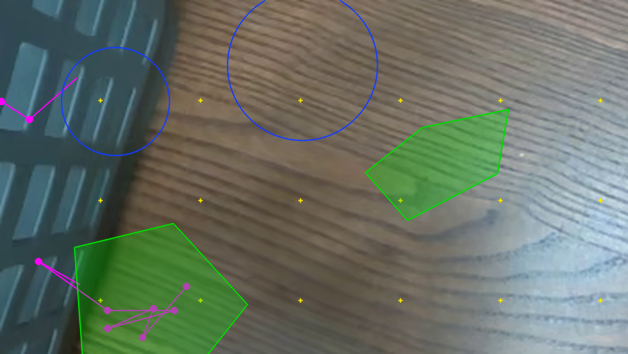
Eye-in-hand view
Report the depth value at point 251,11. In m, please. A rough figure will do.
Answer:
~0.30 m
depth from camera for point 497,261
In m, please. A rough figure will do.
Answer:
~0.27 m
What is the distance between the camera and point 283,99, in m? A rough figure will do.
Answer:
~0.29 m
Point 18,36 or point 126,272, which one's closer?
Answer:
Point 18,36
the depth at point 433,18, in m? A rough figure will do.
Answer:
~0.28 m
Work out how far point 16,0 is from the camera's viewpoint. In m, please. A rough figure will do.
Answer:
~0.17 m
